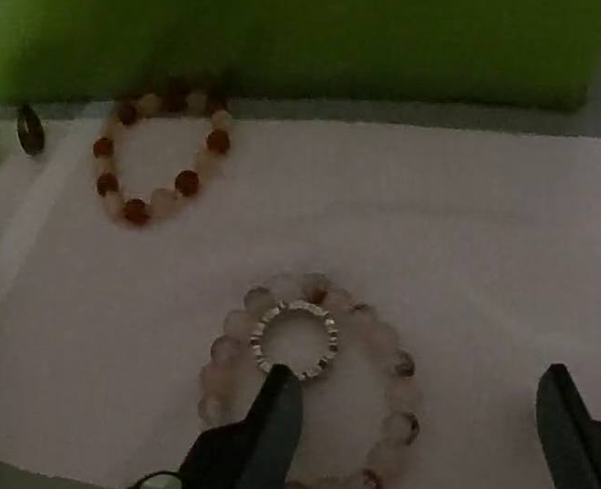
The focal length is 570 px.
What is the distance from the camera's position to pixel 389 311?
0.460ft

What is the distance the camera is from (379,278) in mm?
147

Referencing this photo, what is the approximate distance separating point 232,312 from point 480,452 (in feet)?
0.23

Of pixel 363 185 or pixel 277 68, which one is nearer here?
pixel 363 185

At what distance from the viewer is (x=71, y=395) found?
0.14m

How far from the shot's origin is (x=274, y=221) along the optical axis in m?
0.16

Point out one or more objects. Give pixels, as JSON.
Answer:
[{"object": "pale pink bead bracelet", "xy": [321, 403]}, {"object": "small silver ring", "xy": [299, 343]}, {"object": "red-and-white bead bracelet", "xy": [164, 158]}]

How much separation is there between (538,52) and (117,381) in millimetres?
156

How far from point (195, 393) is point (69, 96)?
0.15 meters

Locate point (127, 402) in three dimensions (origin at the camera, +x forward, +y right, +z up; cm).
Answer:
(13.6, -4.5, -3.9)

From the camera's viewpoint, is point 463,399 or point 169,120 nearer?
point 463,399

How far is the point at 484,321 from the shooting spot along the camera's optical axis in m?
0.13

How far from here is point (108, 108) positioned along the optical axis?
0.22 meters

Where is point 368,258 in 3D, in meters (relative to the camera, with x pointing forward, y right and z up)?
(0.151, 0.018, -0.004)

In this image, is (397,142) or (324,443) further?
(397,142)

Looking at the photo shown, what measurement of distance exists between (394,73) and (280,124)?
42 millimetres

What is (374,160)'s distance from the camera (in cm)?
17.3

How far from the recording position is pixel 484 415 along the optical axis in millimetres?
119
